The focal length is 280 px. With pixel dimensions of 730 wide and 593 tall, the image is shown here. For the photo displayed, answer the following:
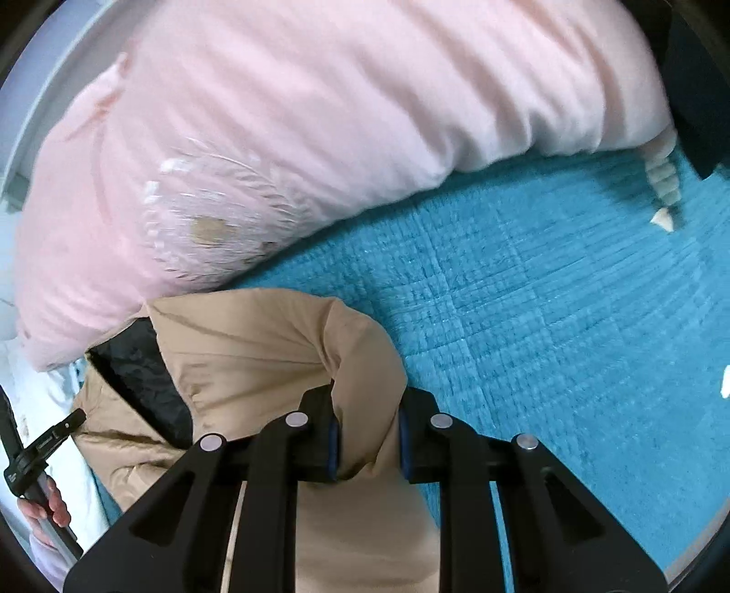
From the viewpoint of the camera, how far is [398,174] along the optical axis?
0.165 metres

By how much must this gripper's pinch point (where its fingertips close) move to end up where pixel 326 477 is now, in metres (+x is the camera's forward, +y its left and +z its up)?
(-0.064, 0.011, -0.011)

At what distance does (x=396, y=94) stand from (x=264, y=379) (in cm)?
17.9

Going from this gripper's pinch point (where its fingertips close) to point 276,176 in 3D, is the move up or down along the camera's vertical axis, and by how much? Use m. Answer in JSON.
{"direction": "up", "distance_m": 0.108}

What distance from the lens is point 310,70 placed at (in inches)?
3.98

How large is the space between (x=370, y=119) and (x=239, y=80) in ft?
0.241

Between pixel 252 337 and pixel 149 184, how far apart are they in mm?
124

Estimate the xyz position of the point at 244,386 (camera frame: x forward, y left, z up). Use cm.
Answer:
(16.7, 7.9, -5.7)

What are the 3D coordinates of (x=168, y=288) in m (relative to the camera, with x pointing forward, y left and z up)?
(0.193, 0.163, 0.010)

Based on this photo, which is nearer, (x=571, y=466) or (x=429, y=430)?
(x=429, y=430)

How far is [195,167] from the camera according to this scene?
0.128m

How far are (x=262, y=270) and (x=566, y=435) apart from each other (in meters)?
0.298

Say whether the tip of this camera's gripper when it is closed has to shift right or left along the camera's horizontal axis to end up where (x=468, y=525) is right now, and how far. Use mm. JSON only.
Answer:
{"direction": "right", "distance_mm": 20}

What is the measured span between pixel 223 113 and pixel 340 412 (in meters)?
0.151

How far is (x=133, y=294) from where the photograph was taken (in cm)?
18.3

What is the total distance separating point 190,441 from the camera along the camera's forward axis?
180 millimetres

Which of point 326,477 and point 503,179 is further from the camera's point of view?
point 503,179

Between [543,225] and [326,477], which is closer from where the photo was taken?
[326,477]

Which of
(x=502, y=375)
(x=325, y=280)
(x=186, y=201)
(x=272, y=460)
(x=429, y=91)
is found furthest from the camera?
(x=325, y=280)

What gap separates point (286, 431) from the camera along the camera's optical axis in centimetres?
7.2

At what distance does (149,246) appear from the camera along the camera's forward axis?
0.164m

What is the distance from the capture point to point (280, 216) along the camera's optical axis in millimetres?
173

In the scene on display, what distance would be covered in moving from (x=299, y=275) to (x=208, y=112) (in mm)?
158

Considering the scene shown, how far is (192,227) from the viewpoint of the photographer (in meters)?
0.160

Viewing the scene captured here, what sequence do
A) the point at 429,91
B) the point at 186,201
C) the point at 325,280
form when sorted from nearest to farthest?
the point at 429,91 < the point at 186,201 < the point at 325,280

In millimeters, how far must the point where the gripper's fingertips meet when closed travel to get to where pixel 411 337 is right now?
85

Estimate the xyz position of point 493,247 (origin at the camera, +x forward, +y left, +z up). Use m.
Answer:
(0.206, -0.102, 0.042)
